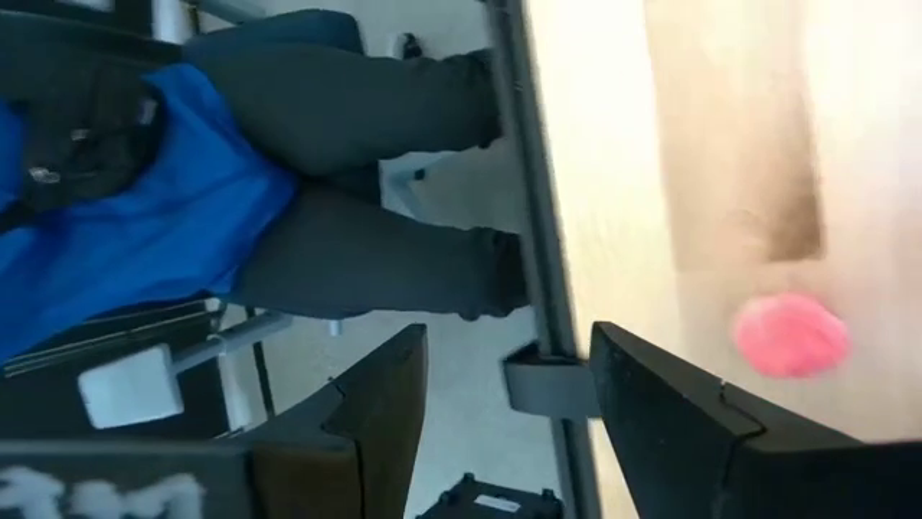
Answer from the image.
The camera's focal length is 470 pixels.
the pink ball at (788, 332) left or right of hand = right
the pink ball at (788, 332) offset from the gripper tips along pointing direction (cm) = 3
